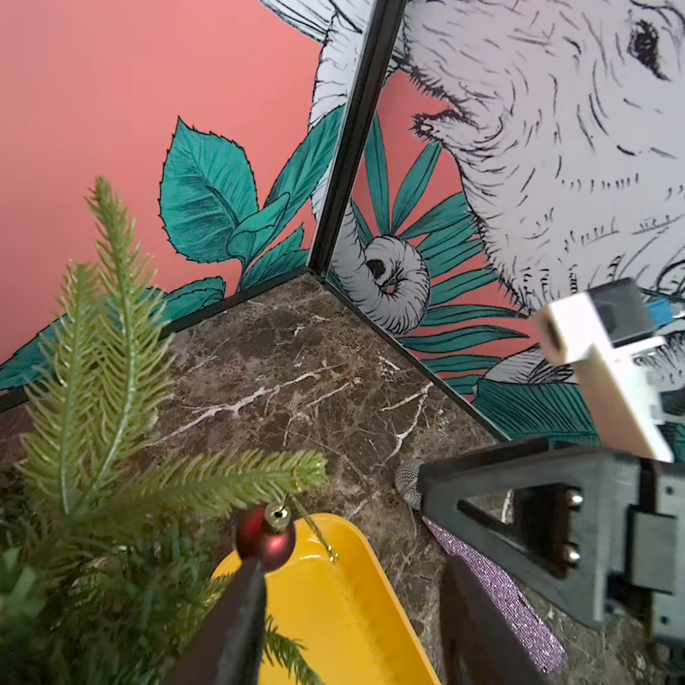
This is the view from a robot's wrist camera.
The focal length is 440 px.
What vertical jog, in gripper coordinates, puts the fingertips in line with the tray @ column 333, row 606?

down by 34.8 cm

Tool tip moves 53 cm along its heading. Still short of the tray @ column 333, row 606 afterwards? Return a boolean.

false

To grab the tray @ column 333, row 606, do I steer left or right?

left

